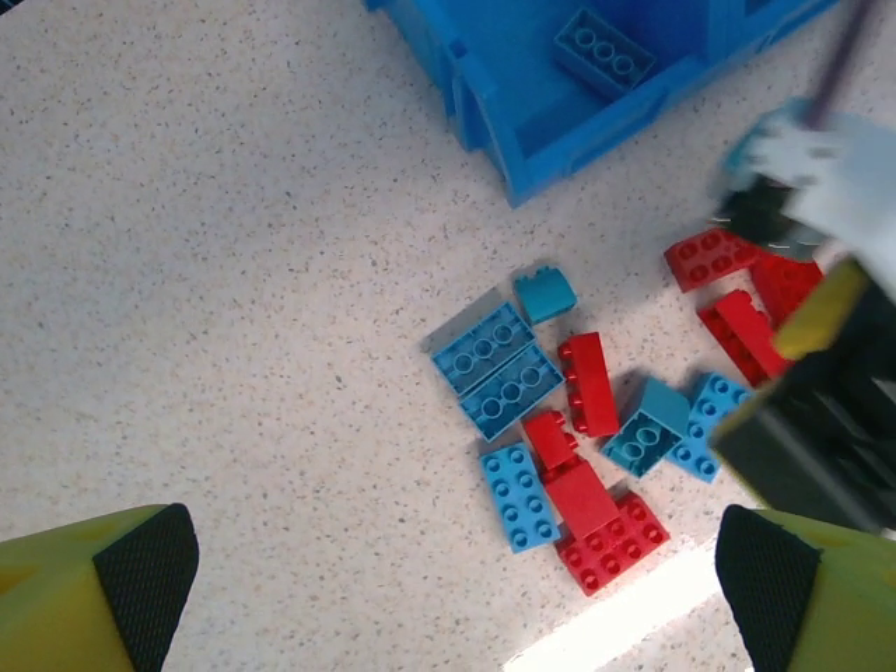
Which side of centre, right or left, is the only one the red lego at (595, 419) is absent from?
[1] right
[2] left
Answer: [2]
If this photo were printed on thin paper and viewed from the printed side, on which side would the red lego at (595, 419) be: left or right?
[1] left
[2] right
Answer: [2]
